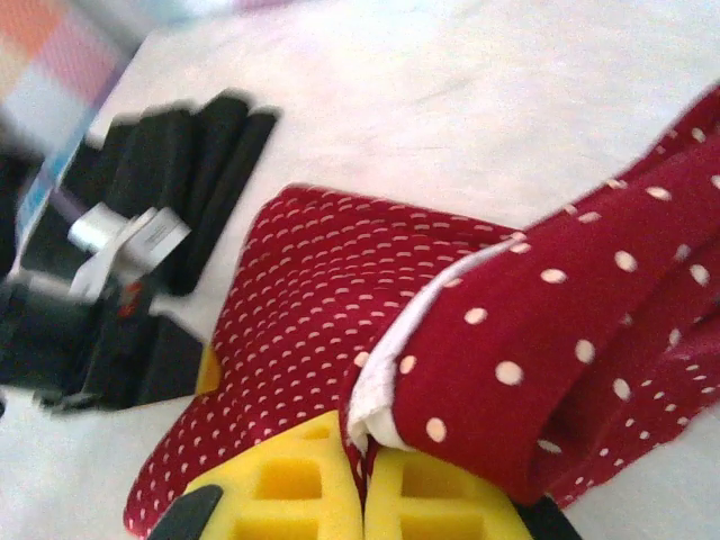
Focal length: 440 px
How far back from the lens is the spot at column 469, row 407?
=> 6.3 cm.
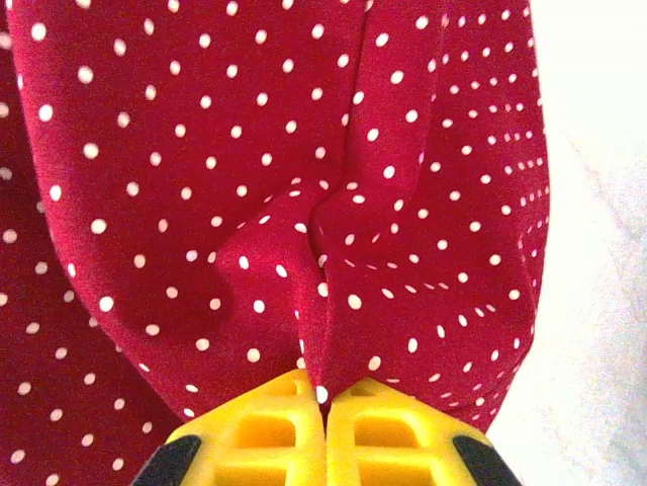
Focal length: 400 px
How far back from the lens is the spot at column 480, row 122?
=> 16.0 cm.
